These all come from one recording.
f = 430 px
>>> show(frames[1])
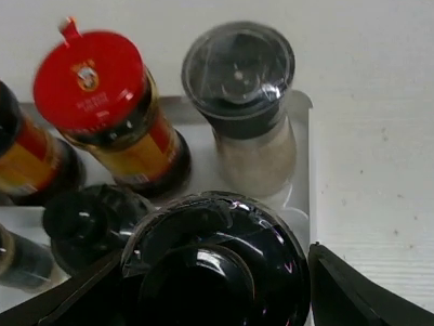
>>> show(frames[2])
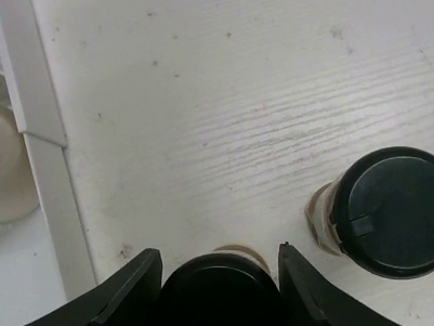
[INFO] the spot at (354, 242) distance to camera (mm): 127
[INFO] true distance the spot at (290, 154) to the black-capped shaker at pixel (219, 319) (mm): 132
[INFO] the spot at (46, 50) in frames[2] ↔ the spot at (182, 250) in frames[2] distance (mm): 143
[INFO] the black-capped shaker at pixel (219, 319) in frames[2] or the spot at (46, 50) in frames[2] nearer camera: black-capped shaker at pixel (219, 319) in frames[2]
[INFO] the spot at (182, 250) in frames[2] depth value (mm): 236
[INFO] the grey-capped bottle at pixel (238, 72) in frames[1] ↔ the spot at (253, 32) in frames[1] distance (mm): 27
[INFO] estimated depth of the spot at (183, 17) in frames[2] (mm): 256
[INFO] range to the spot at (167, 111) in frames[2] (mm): 249
